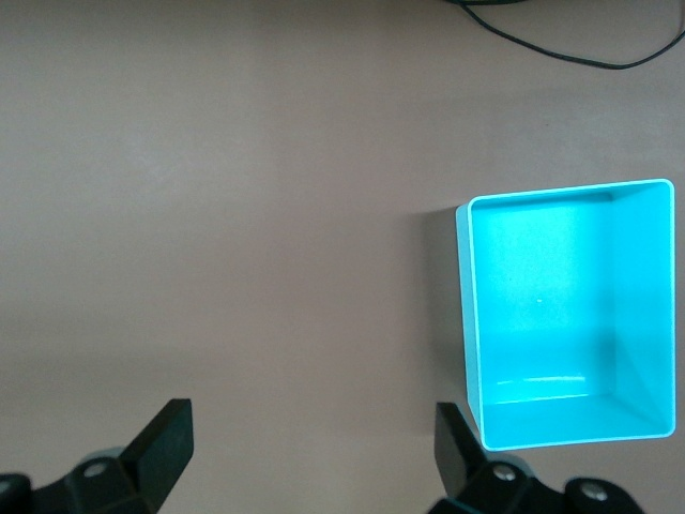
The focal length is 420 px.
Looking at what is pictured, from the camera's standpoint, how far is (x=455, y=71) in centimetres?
55.9

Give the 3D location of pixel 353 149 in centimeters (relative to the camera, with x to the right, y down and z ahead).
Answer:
(1.2, -15.1, 57.4)

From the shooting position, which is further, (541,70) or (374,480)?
(374,480)

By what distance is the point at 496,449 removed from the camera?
20.48 inches

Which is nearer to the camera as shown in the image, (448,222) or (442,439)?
(442,439)

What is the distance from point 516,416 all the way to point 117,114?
27.74 inches

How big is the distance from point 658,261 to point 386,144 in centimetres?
37.4

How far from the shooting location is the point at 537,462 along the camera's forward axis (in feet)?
2.049

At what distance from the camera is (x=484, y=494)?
0.096 metres

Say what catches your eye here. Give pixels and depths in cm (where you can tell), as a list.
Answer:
- cyan bin (470, 311): 54.1 cm
- black cable (554, 54)

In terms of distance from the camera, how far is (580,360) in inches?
23.92

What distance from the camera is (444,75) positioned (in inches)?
22.06

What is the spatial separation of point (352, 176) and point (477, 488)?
0.509m

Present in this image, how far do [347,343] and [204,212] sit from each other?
0.911 ft

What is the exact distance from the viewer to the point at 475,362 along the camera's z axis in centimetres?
52.6

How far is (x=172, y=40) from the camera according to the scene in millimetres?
560

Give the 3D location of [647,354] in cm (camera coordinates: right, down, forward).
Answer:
(40.0, 12.8, 54.4)
